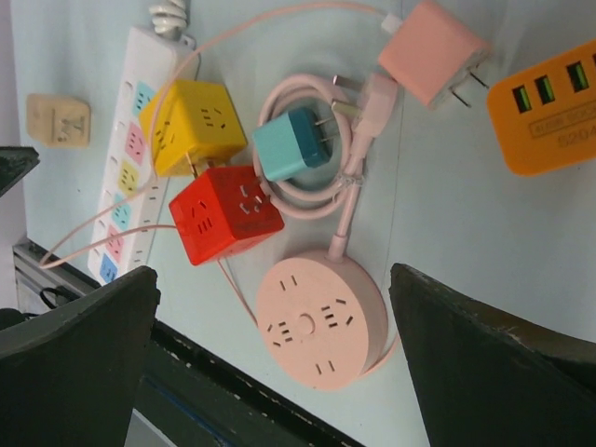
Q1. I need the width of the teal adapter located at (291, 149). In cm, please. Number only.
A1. 5

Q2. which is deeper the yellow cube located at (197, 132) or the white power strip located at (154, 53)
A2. white power strip

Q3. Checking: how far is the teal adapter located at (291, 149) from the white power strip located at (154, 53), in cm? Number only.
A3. 18

